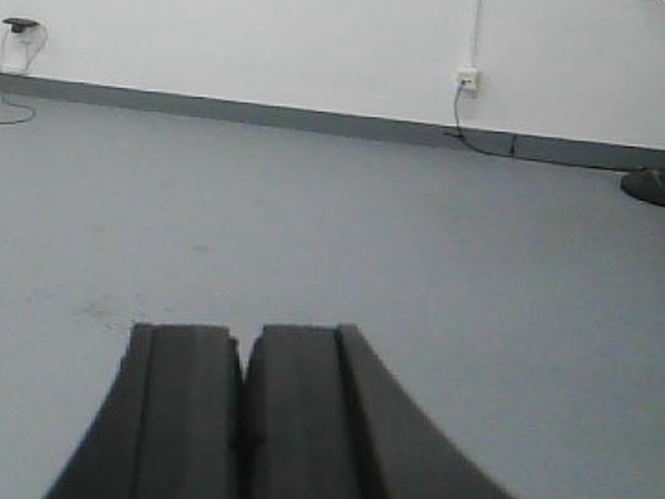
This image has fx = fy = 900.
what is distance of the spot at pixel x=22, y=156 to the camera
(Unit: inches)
131.5 inches
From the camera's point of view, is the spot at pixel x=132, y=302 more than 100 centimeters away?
Yes
